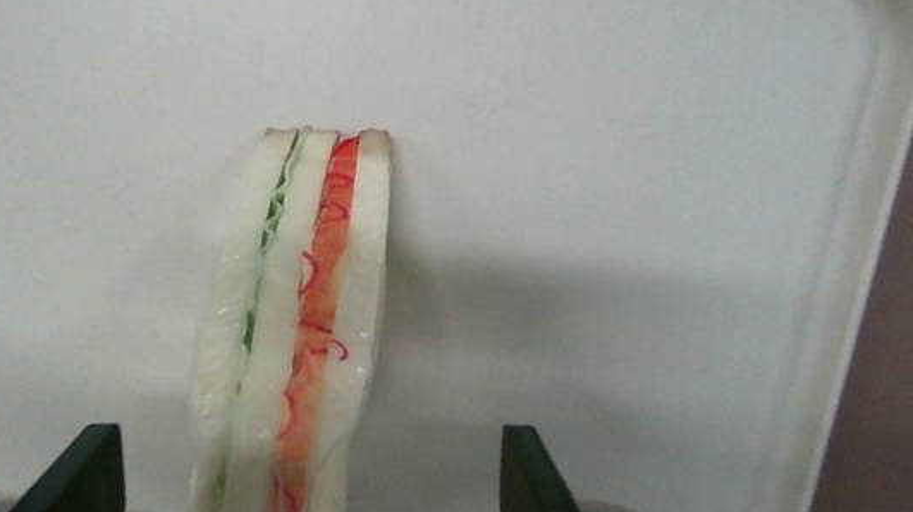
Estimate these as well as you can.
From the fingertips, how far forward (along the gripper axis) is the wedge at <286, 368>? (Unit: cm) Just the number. 2.1
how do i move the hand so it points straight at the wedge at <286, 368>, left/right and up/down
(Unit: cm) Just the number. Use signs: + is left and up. (1.0, 0.9)
